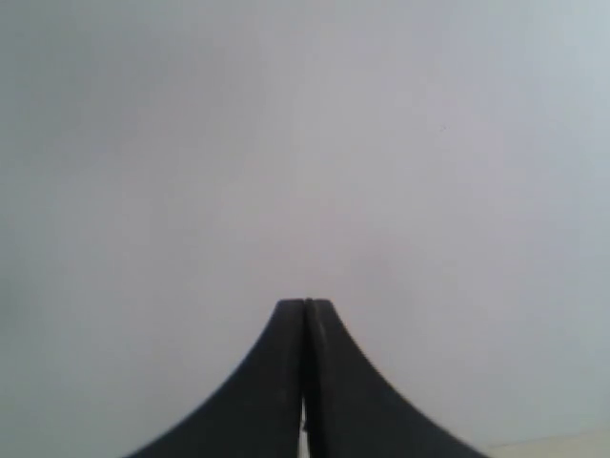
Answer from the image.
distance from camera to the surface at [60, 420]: 56.4 centimeters.
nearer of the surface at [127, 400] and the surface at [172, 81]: The surface at [172, 81].
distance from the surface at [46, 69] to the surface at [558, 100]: 55.5 centimeters.
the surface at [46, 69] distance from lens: 47.5 centimeters.
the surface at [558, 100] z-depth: 54.4 centimeters.
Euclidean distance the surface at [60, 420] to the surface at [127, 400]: 8.0 centimeters.
